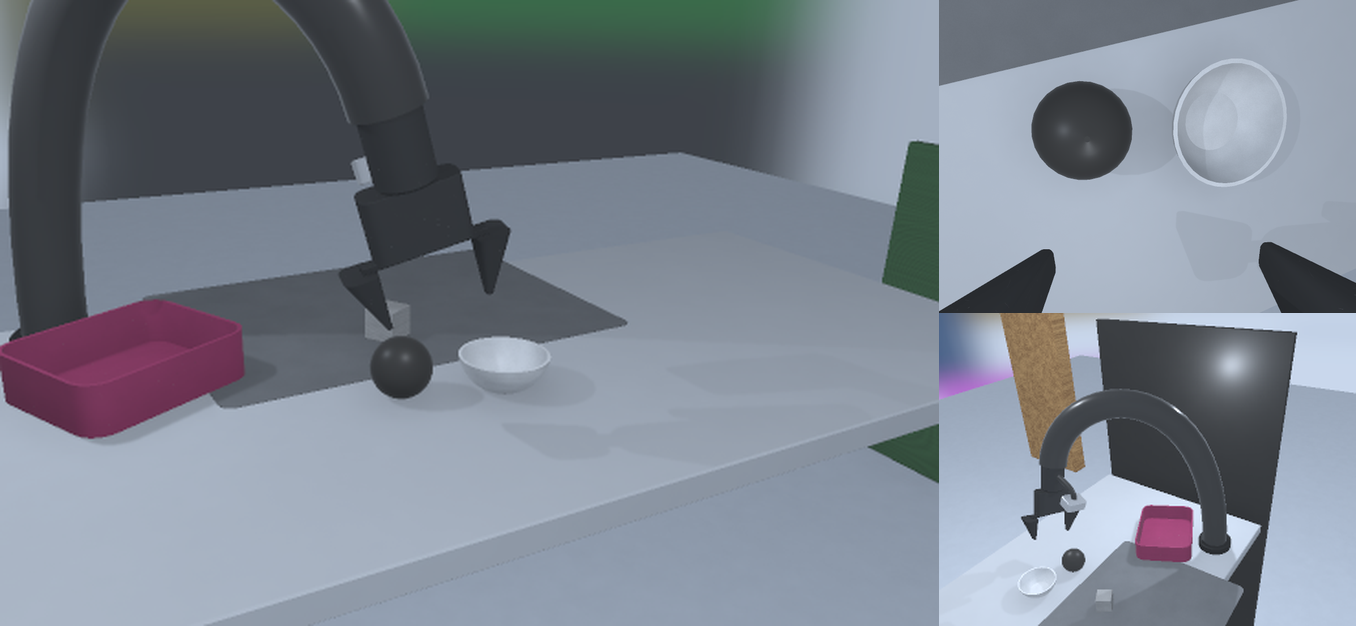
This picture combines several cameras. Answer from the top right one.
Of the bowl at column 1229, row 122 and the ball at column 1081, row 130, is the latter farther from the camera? Nope.
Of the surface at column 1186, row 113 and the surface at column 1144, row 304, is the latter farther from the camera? Yep.
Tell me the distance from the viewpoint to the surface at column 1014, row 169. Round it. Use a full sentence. As far as I can tell, the surface at column 1014, row 169 is 20 cm from the camera.
